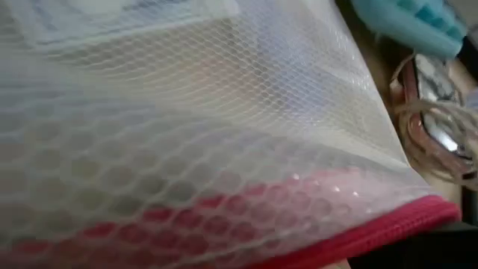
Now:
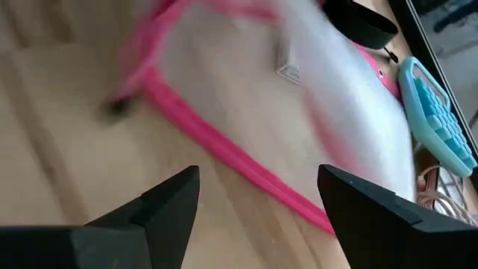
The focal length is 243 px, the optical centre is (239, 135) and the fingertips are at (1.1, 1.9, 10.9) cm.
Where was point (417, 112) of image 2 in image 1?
out of view
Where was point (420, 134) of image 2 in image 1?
[377, 20]
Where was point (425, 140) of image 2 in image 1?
[386, 27]
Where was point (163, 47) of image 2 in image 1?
out of view
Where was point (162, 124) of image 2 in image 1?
out of view
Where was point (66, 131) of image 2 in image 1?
out of view
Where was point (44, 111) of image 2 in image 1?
out of view
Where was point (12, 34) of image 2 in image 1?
out of view
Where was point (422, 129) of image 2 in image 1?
[379, 12]
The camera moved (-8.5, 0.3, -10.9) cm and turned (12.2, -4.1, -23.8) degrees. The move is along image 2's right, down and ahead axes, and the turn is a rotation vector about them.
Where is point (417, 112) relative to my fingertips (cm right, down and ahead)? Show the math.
Match in image 1: out of view, so can't triangulate
Depth by eye ≈ 27.7 cm
Right of the camera ≈ 20.5 cm
Down from the camera ≈ -2.6 cm
Offset = (right, down, depth) − fingertips = (20.5, -2.6, 27.7) − (1.1, 1.9, 10.9) = (19.4, -4.5, 16.8) cm
Between the fingers? no
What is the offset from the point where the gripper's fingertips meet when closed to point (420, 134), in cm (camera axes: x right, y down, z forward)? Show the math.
Match in image 1: (377, 20)
Lens distortion: small
Without the rotation = (377, 20) rotated by (-12.2, 4.1, 23.8) degrees = (418, 140)
Disparity in y = 140 − 134 = 6 px, too small to triangulate
Depth by eye ≈ 27.1 cm
Right of the camera ≈ 20.4 cm
Down from the camera ≈ -0.1 cm
Offset = (right, down, depth) − fingertips = (20.4, -0.1, 27.1) − (1.1, 1.9, 10.9) = (19.3, -2.0, 16.2) cm
Between the fingers? no
